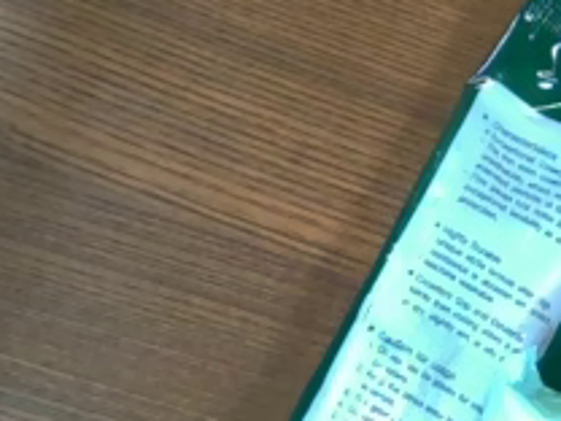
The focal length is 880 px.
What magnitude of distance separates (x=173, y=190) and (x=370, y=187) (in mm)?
58

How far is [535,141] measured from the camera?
9.91 inches

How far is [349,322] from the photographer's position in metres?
0.246

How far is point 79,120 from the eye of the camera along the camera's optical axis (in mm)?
254

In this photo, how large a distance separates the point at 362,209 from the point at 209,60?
0.063m

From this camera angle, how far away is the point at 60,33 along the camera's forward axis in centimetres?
25.6

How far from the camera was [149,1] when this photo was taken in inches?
10.17

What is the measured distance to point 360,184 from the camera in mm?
258

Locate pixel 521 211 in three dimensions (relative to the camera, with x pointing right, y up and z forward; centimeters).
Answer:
(6.8, 0.0, 24.9)

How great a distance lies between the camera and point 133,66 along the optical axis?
0.842ft

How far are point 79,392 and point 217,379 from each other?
0.039 meters

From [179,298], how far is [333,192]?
2.13 inches

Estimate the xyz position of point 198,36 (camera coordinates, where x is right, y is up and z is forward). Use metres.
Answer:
(-0.025, 0.052, 0.258)

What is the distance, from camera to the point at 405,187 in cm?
25.9

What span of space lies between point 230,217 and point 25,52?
7.8 cm

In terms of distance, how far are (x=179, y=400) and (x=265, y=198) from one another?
6.3 cm

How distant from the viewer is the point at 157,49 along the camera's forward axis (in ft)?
0.844

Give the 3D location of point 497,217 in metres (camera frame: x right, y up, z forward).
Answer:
(0.061, -0.002, 0.248)
